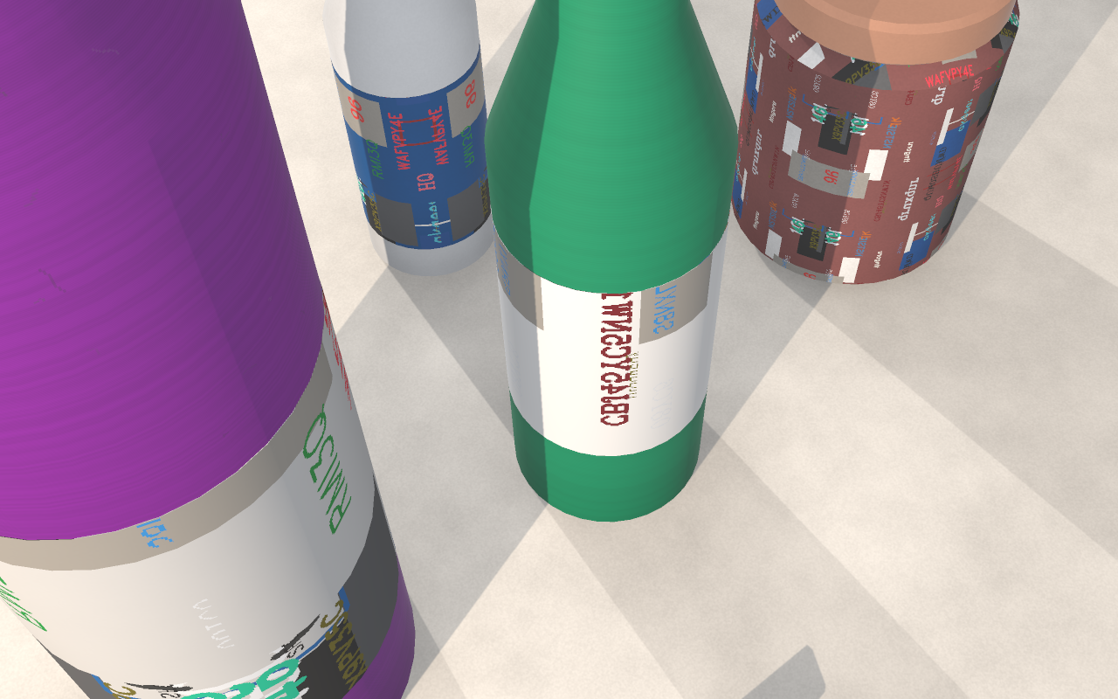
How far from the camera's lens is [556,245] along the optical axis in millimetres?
294

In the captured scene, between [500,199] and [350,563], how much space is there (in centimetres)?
9.1

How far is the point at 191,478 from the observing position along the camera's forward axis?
0.22 metres

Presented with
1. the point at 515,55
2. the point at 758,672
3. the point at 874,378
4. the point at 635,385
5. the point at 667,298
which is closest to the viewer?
the point at 515,55

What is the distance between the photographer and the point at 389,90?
0.38 m

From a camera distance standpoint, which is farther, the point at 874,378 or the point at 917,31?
the point at 874,378

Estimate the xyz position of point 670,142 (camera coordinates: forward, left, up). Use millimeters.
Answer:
(276, -24, 45)

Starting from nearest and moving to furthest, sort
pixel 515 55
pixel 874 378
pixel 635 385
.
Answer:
pixel 515 55
pixel 635 385
pixel 874 378

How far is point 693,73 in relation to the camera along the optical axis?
0.27m

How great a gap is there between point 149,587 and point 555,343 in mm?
123

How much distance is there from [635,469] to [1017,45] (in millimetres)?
270

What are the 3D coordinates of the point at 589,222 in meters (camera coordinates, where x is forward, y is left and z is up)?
(0.284, -0.007, 0.028)

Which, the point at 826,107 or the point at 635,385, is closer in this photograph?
the point at 635,385

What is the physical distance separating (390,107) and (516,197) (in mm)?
114

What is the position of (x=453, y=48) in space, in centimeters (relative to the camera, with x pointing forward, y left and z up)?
(38.0, 3.1, 8.9)

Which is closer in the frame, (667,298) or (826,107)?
(667,298)

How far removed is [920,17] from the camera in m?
0.36

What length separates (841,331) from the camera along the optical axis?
0.44 m

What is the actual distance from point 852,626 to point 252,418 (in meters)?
0.22

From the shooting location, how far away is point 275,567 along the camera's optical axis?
0.858 ft

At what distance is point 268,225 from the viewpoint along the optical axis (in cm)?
21.0

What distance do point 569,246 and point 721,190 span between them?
0.04 meters

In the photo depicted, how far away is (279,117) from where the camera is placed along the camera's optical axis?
0.51 m
